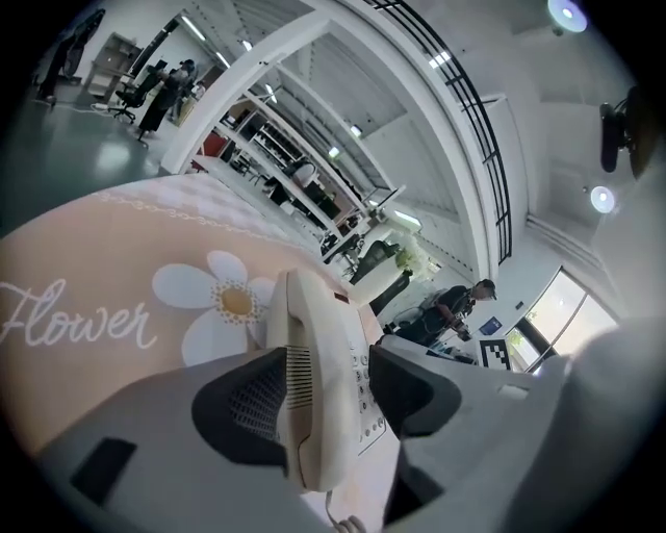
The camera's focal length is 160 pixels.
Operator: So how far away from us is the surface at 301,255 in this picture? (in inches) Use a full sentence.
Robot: The distance from the camera to the surface at 301,255 is 17.3 in.
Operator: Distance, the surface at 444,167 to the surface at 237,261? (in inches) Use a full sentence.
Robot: The surface at 444,167 and the surface at 237,261 sit about 93.3 in from each other.
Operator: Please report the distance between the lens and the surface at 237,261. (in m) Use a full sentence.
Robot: The z-distance from the camera to the surface at 237,261 is 0.224 m.
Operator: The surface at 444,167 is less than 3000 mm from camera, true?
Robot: yes
